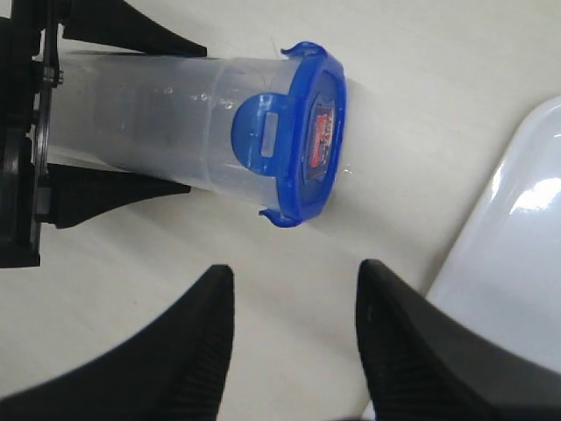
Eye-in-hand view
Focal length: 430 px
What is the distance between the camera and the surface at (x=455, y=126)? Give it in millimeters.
250 millimeters
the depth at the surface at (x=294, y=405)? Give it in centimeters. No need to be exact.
28 centimeters
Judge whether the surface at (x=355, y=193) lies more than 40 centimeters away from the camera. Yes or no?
no
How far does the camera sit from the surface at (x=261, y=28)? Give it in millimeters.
273 millimeters
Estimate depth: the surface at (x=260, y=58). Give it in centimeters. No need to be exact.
27 centimeters
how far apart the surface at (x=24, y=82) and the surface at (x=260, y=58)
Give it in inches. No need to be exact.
5 inches
